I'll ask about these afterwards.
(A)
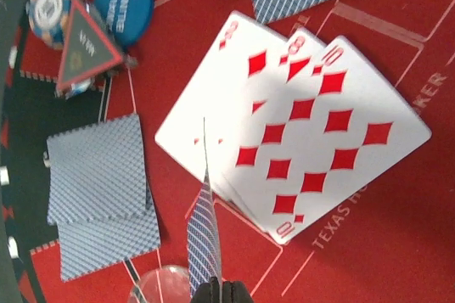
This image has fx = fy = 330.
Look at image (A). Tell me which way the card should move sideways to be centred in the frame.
Left

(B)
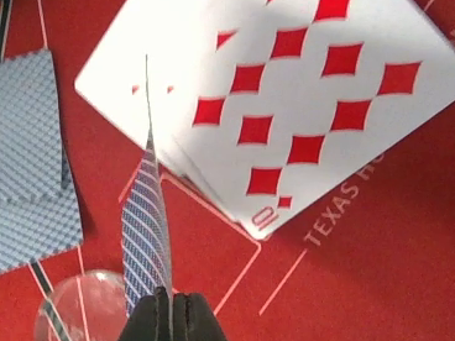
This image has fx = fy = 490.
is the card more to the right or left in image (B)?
Right

